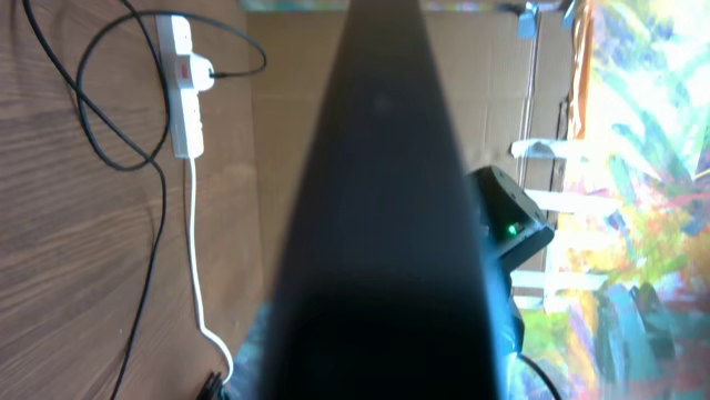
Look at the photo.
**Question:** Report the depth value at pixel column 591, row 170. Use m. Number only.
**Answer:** 1.019

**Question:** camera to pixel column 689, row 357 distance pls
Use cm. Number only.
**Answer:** 113.0

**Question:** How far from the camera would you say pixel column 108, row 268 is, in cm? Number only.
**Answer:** 40.2

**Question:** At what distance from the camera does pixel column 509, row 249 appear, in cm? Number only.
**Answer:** 26.5

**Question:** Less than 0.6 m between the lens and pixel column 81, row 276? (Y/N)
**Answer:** Y.

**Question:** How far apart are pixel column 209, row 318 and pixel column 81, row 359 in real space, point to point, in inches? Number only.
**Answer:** 12.5

